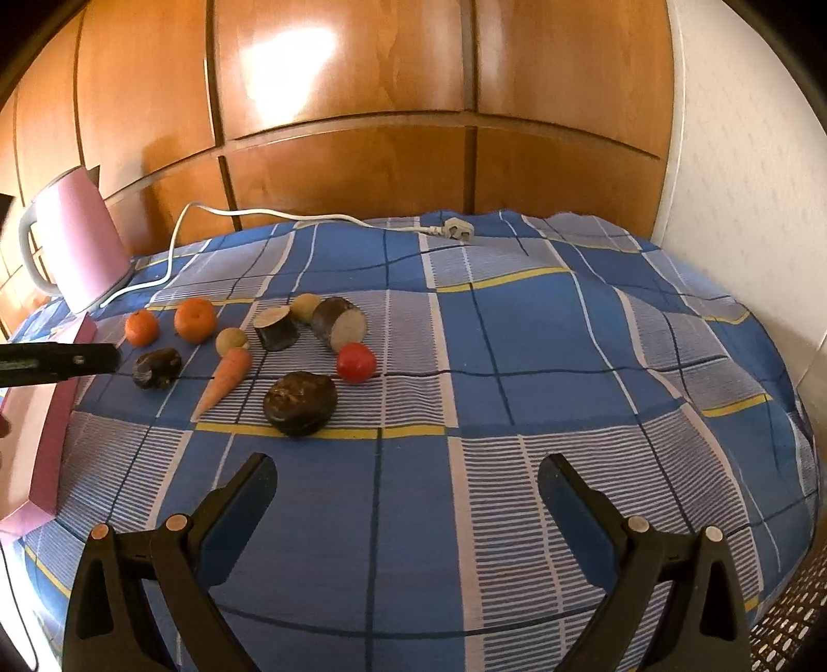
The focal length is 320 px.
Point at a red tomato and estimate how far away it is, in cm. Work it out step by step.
Pixel: (354, 362)
Endpoints: (356, 342), (356, 383)
Size in pixels = 383 - 342 = 41 px
Actual size ~ 2.6 cm
Distance = focal length * actual size / size in pixels = 320 * 2.6 / 41 = 20.3 cm
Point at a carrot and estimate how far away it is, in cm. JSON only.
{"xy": [236, 362], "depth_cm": 20.3}
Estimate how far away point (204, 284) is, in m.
0.32
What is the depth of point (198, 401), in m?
0.20
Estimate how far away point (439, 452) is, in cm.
16.6
